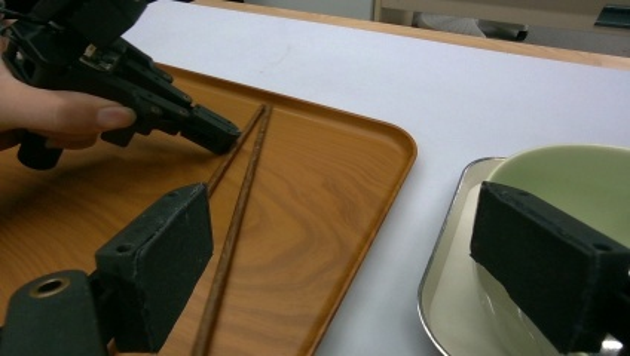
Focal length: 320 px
In terms of distance to the camera, which is greater: the green bowl located at (565, 174) or the spot at (199, 22)?
A. the green bowl located at (565, 174)
B. the spot at (199, 22)
Answer: B
how far is it the spot at (187, 162) to the green bowl located at (565, 174)
A. 24.7 cm
B. 40.2 cm
Answer: A
Find the distance between the spot at (144, 156) and the camera.
A. 26.5 cm
B. 52.8 cm
Answer: A
Q: distance between the chopsticks located at (239, 205) and the spot at (234, 120)?
A. 5.3 cm
B. 10.8 cm
C. 7.6 cm
D. 3.7 cm
Answer: B
In this picture, how far from the camera is the chopsticks located at (239, 205)?
A. 15.1 cm
B. 10.3 cm
C. 7.0 cm
D. 22.0 cm
Answer: D
Estimate how far the spot at (320, 337) lies from the spot at (144, 156) in the physical scene.
A. 46.6 cm
B. 20.6 cm
C. 70.1 cm
D. 31.0 cm
Answer: B
Camera distance of the spot at (320, 337)?
A. 14.8 cm
B. 6.9 cm
Answer: A
